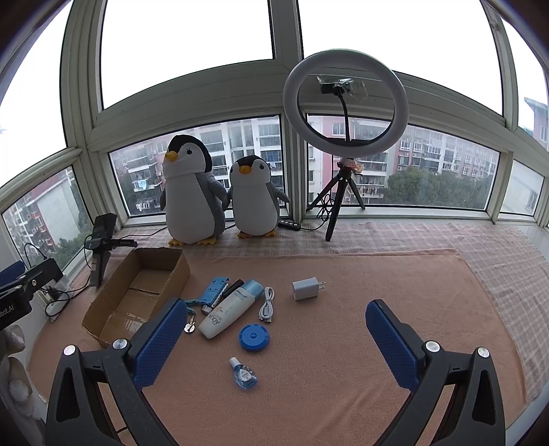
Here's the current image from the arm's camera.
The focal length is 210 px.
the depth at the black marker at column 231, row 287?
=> 41.2 cm.
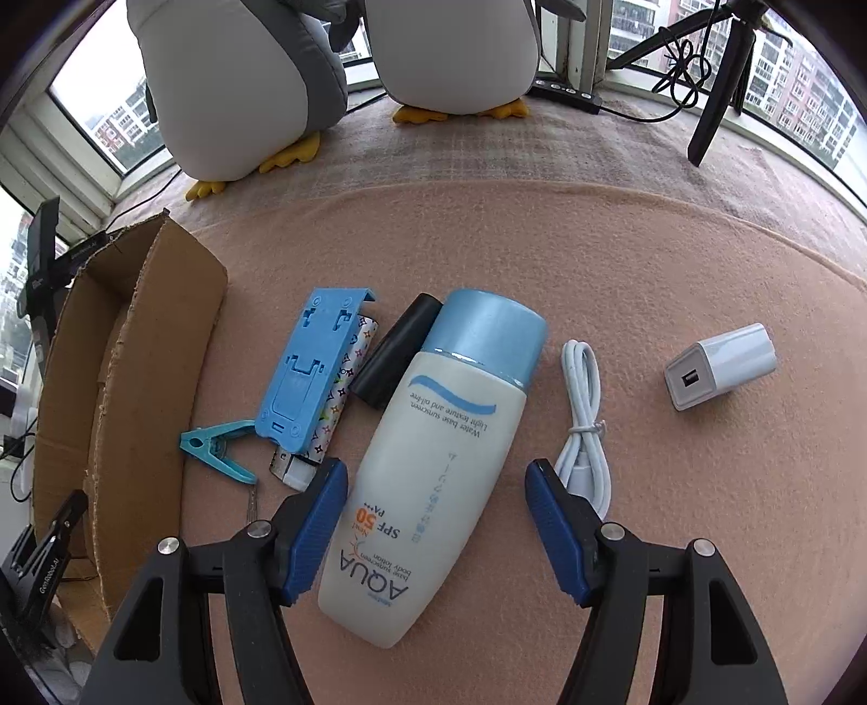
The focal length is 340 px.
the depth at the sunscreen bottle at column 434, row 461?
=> 10.3 cm.
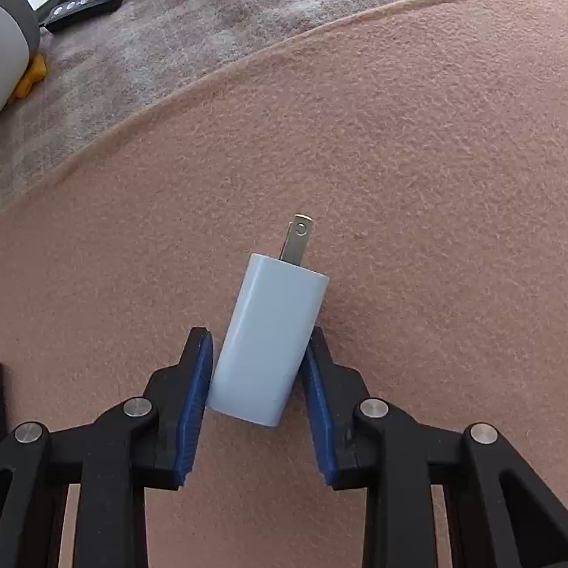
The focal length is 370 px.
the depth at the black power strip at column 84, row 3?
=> 20.2 cm.
